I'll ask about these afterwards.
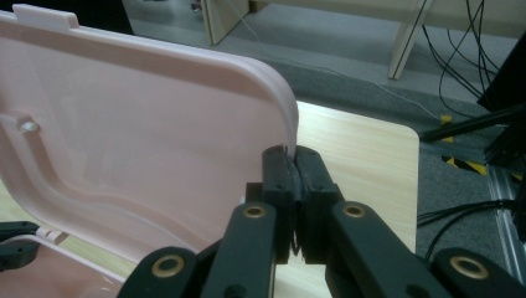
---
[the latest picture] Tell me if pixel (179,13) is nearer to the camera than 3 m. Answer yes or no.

yes

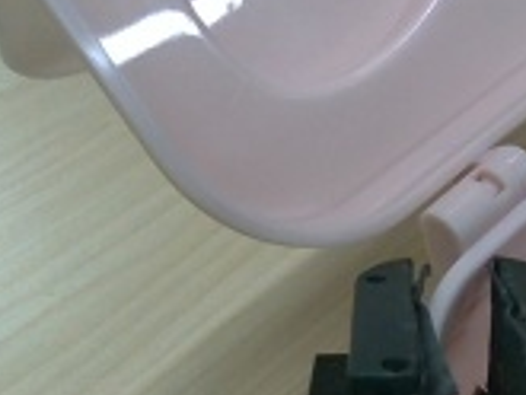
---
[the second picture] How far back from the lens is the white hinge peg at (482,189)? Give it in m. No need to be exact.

0.1 m

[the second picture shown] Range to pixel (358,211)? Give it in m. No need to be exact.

0.1 m

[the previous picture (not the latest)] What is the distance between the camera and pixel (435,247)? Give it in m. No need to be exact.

0.9 m

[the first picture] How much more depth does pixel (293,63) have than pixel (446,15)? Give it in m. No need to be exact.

0.4 m

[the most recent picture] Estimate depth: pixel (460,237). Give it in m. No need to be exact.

0.1 m

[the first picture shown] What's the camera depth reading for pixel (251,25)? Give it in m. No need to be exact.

1.9 m

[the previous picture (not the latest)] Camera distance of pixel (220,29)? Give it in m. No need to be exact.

1.8 m

